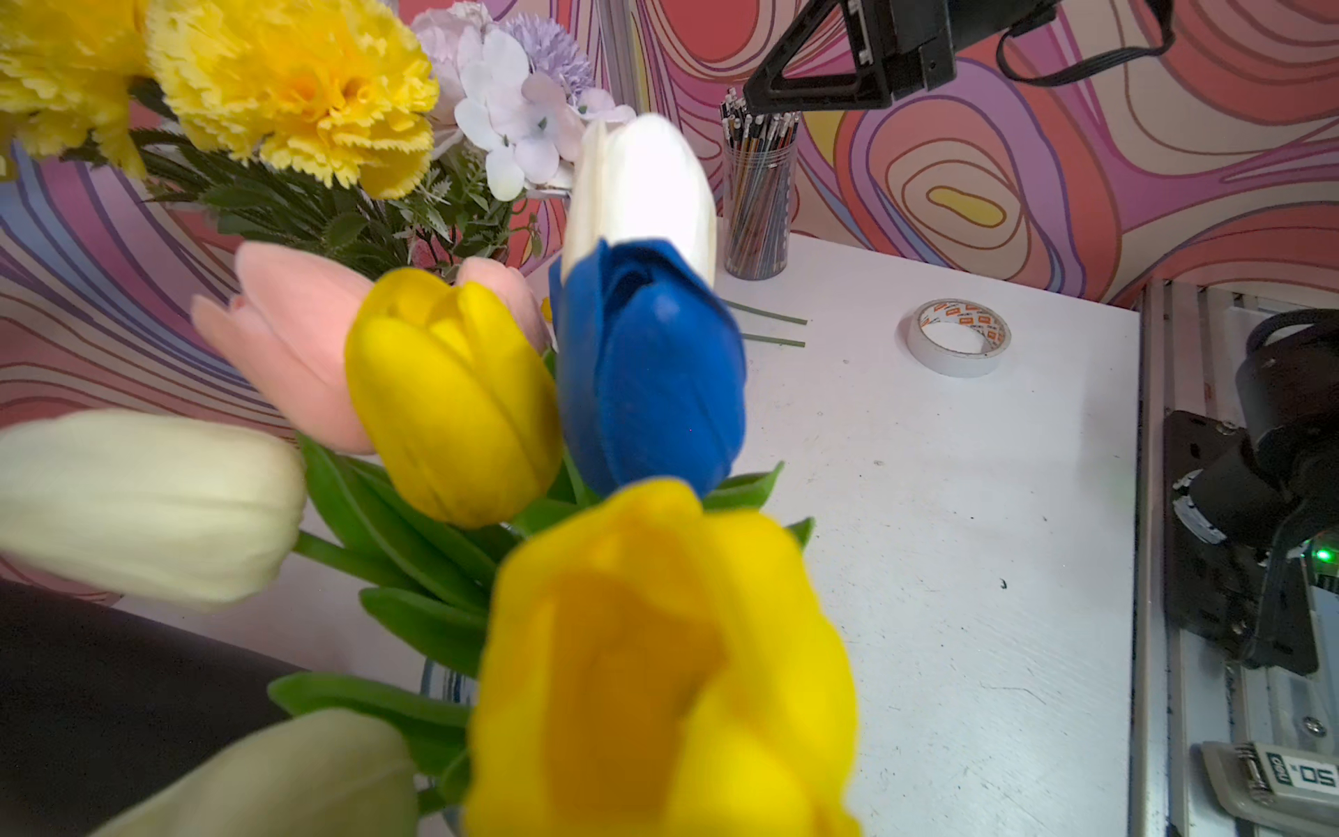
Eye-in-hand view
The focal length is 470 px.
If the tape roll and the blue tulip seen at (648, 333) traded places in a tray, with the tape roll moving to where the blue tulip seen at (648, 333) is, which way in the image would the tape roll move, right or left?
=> Left
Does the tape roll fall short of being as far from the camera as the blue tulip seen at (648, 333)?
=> No
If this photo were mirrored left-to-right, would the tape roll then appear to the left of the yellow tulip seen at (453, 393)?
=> Yes
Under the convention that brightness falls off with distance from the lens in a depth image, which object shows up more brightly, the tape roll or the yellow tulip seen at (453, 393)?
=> The yellow tulip
